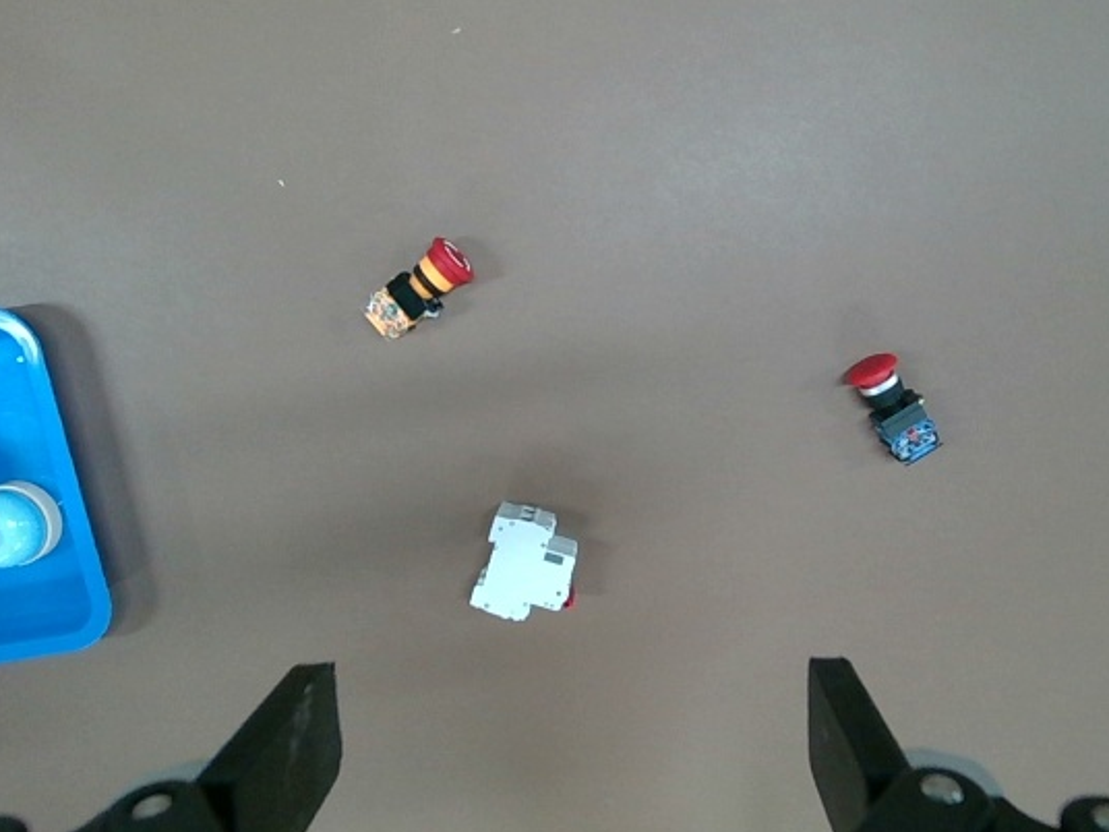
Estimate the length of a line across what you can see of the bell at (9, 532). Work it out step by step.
True size ≈ 6.1 cm
Edges: (9, 485), (9, 568)
Apparent size = 568 − 485 = 83 px
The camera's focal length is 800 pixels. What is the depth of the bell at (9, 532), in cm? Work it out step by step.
Distance from the camera = focal length × true size / apparent size = 800 × 6.1 / 83 = 58.8 cm
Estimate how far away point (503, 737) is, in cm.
65.1
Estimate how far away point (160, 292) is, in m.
0.592
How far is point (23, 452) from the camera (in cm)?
60.9
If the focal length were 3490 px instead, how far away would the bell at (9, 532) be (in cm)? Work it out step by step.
Distance from the camera = focal length × true size / apparent size = 3490 × 6.1 / 83 = 256.5 cm
